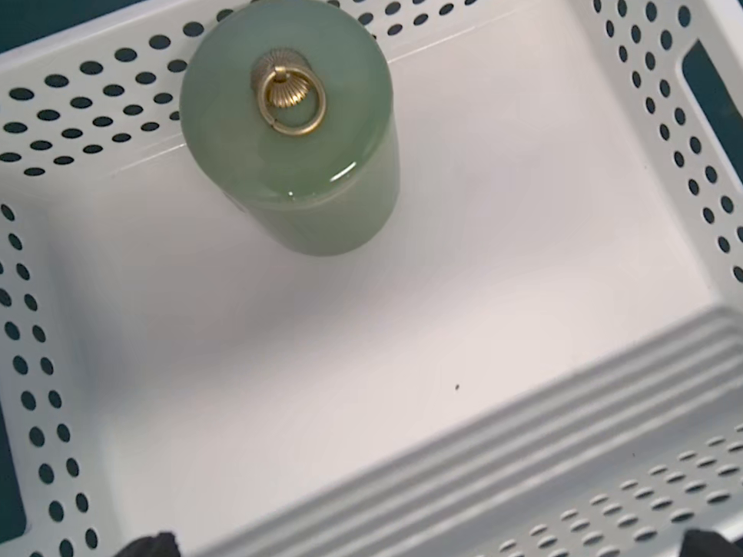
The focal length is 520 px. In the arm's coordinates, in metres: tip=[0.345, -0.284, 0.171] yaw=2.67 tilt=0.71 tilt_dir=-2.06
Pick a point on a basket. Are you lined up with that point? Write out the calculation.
Basket: pixel (429, 432)
Going straight down, the gripper lands at: (428, 442)
Gap right in the picture ≈ 0.000 m
Gap up in the picture ≈ 0.004 m
Picture right, in the arm's axes = (cos(yaw), sin(yaw)) = (cos(2.67), sin(2.67)) = (-0.891, 0.454)
Picture up, in the arm's axes = (-sin(yaw), cos(yaw)) = (-0.454, -0.891)
Move = gap right × picture right + gap up × picture up = 0.000 × (-0.891, 0.454) + 0.004 × (-0.454, -0.891) = (-0.002, -0.004) m
Goal = tip + move = (0.345, -0.284) + (-0.002, -0.004) = (0.343, -0.288) m
Length of the move = √((-0.002)² + (-0.004)²) = 0.004 m
Lined up (within 0.02 m)? 0.004 < 0.02, so yes
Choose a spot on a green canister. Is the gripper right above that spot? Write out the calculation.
Green canister: pixel (285, 90)
Going straight down, the gripper lands at: (428, 442)
Gap right in the picture ≈ -0.049 m
Gap up in the picture ≈ 0.118 m
Picture right, in the arm's axes = (cos(yaw), sin(yaw)) = (cos(2.67), sin(2.67)) = (-0.891, 0.454)
Picture up, in the arm's axes = (-sin(yaw), cos(yaw)) = (-0.454, -0.891)
Move = gap right × picture right + gap up × picture up = -0.049 × (-0.891, 0.454) + 0.118 × (-0.454, -0.891) = (-0.010, -0.127) m
Goal = tip + move = (0.345, -0.284) + (-0.010, -0.127) = (0.335, -0.411) m
Length of the move = √((-0.010)² + (-0.127)²) = 0.127 m
Lined up (within 0.02 m)? 0.127 ≥ 0.02, so no
